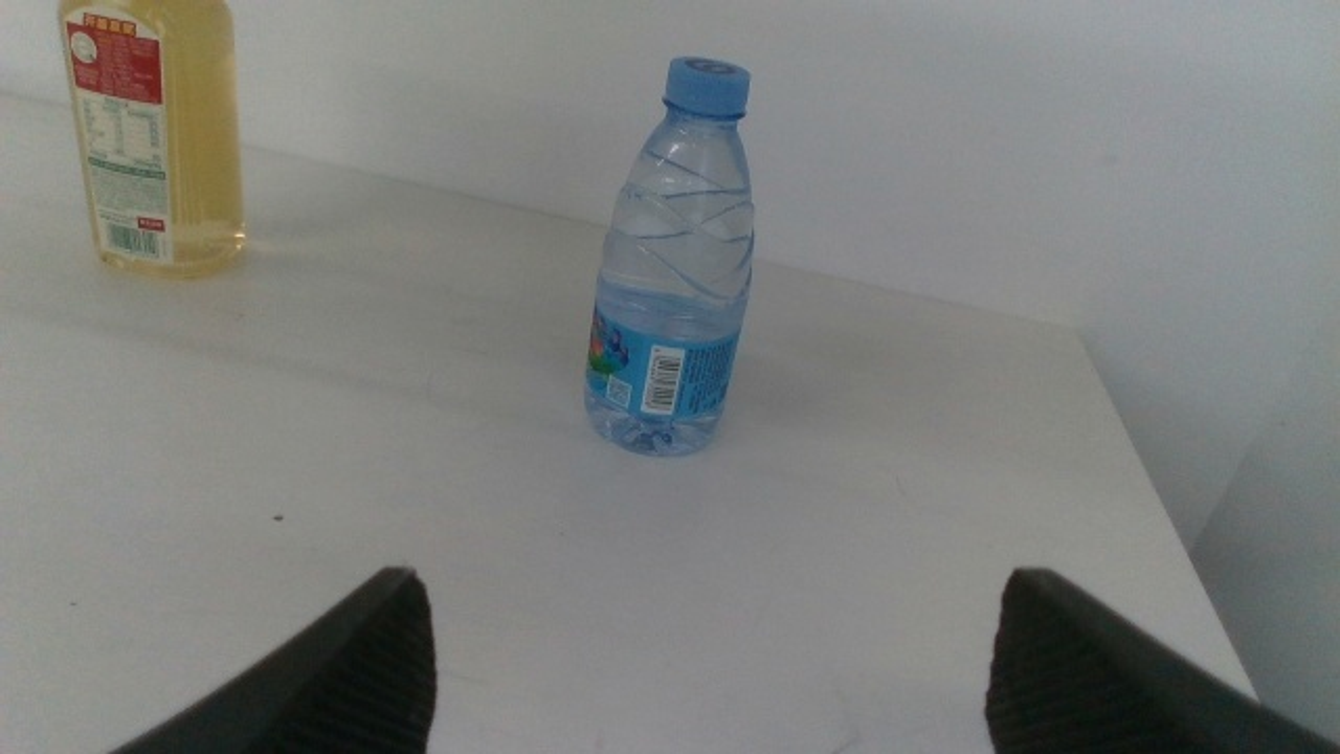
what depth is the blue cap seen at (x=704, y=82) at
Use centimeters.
35.0 centimeters
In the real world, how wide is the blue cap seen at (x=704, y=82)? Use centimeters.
2.1 centimeters
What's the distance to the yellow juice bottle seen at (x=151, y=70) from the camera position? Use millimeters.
425 millimeters
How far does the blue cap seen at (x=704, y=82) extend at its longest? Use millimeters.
31 millimeters
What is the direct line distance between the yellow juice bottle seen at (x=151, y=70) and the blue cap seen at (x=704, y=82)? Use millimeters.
256 millimeters
